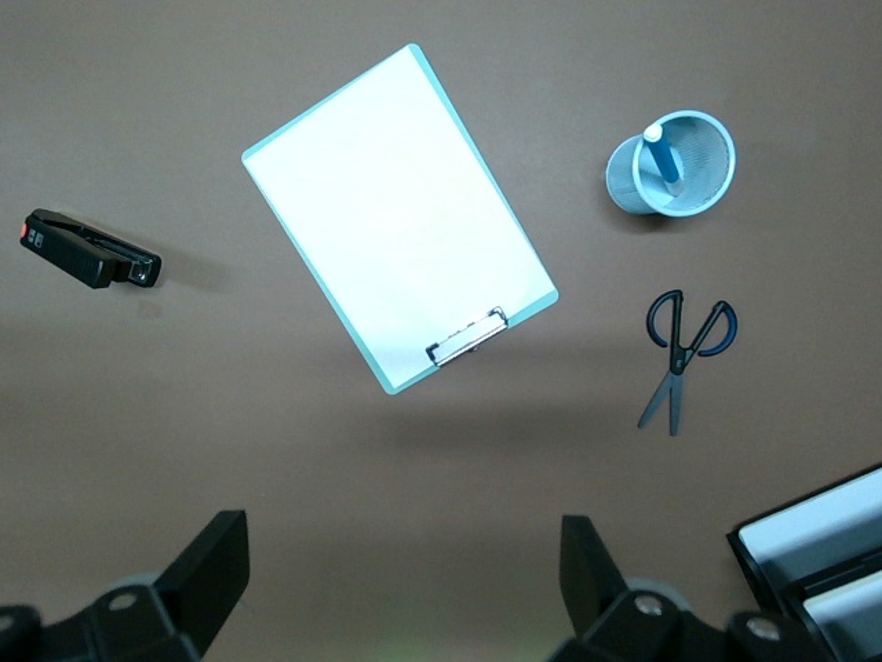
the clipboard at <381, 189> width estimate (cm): 21.9
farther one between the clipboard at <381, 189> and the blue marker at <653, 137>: clipboard
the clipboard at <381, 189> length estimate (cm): 30.7
